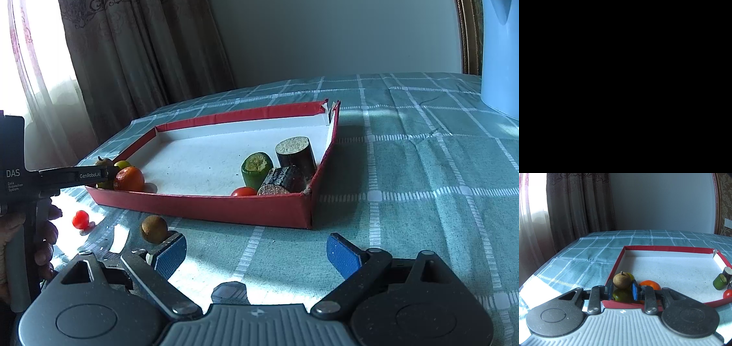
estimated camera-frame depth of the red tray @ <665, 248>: 0.27m.
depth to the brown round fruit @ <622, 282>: 0.14m.
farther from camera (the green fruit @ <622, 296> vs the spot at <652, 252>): The spot at <652, 252>.
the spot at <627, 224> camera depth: 1.24m.
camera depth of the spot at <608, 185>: 1.01m.
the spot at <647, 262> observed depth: 0.27m.
